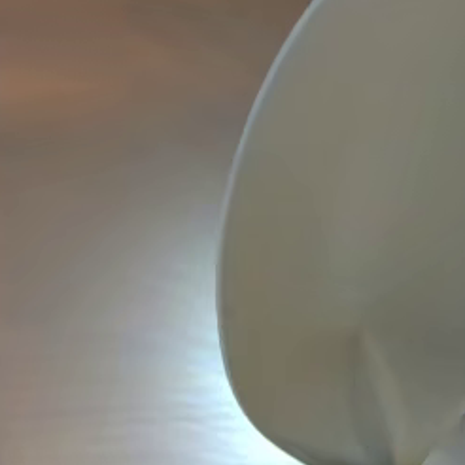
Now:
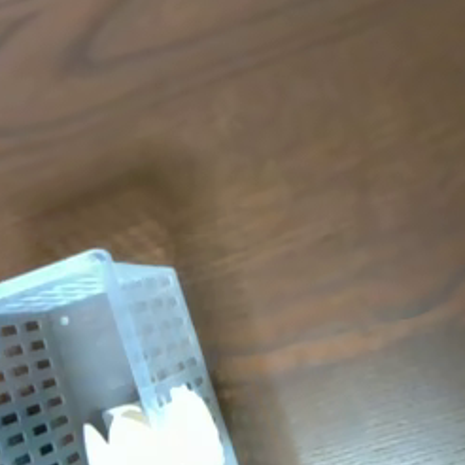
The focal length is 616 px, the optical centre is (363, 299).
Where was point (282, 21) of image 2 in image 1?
out of view
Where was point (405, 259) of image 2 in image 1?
out of view
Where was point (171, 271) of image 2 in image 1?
out of view
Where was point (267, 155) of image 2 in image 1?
out of view
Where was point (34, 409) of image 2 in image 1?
out of view
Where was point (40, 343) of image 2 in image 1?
out of view
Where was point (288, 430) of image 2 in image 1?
out of view
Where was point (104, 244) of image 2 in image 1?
out of view
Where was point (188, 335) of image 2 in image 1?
out of view
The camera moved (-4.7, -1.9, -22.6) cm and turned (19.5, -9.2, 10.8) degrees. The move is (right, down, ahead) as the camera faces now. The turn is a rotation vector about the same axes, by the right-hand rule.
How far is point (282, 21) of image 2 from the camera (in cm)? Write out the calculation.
In image 1: out of view, so can't triangulate
Depth ≈ 38.2 cm
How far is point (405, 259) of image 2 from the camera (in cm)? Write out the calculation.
In image 1: out of view, so can't triangulate
Depth ≈ 38.1 cm
